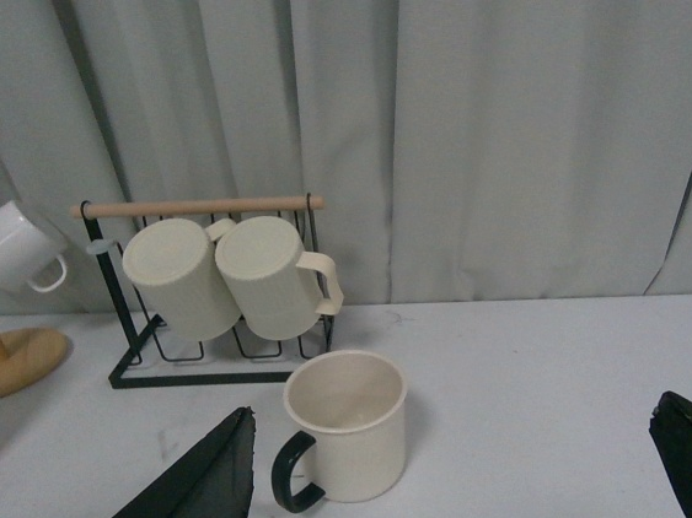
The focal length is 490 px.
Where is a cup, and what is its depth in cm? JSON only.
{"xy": [346, 395], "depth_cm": 43.6}
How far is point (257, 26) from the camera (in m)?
0.433
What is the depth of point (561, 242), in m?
0.583
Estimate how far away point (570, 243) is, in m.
0.584
